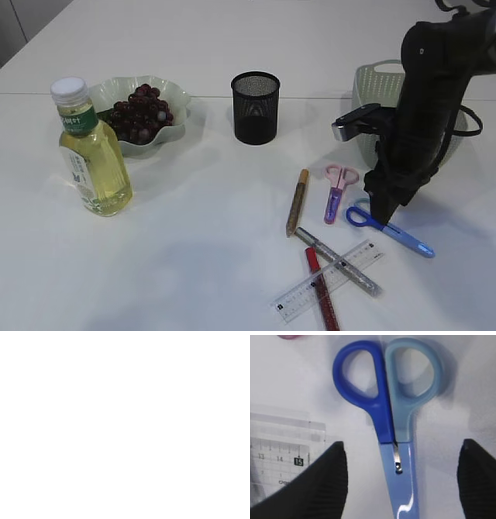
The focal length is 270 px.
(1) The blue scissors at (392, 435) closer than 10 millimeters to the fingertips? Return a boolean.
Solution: false
